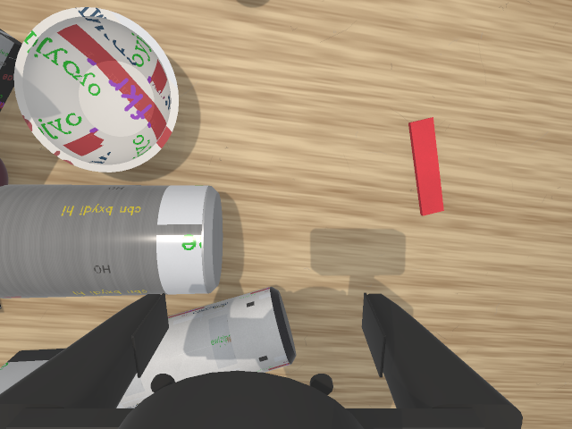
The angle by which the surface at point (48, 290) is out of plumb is 50°.
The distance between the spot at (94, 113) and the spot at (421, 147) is 22 cm.
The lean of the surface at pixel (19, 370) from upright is 0°.
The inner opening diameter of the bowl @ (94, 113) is 8 cm.
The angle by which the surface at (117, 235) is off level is 21°.
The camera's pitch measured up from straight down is 14°.
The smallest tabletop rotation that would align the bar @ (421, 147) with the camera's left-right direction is 77°.
